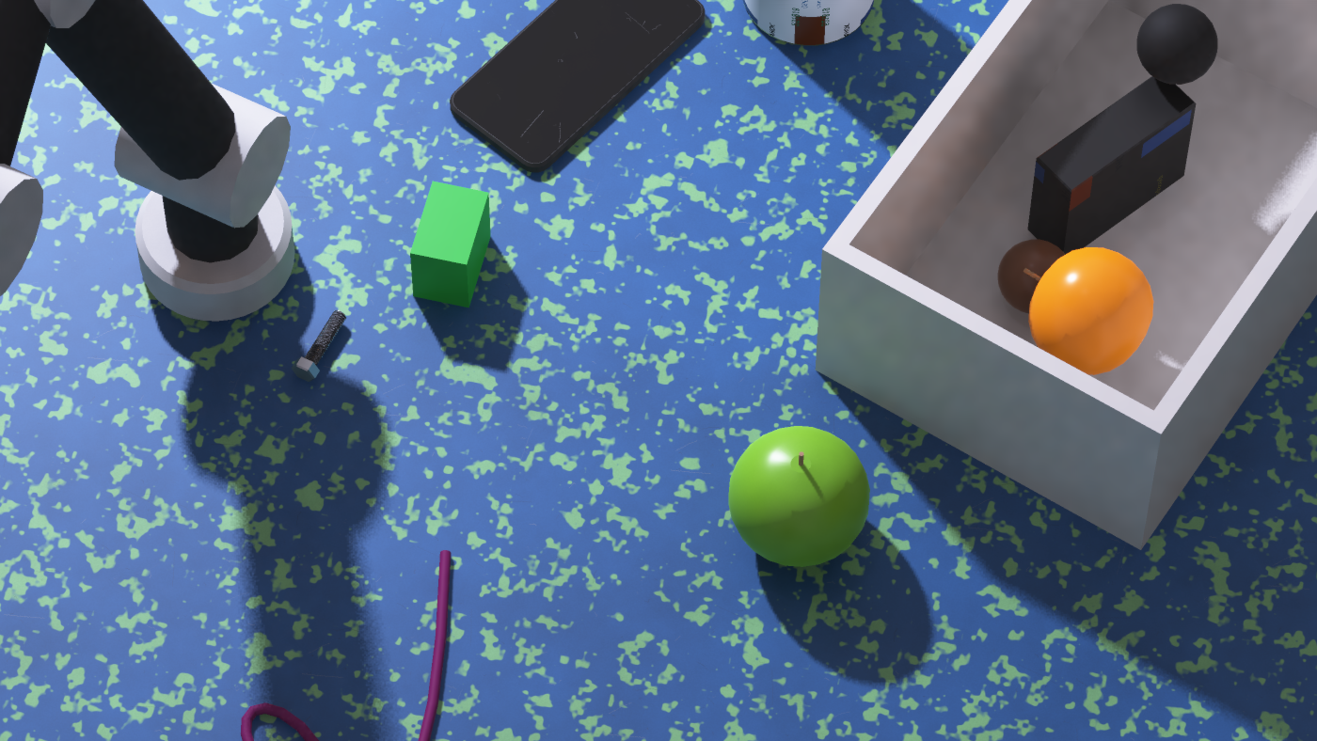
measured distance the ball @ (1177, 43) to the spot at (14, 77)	0.69 meters
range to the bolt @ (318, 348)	2.71 meters
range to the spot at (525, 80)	2.80 meters
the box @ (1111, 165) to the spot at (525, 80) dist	0.33 meters
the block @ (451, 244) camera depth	2.71 meters
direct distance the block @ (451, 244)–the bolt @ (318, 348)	0.09 meters
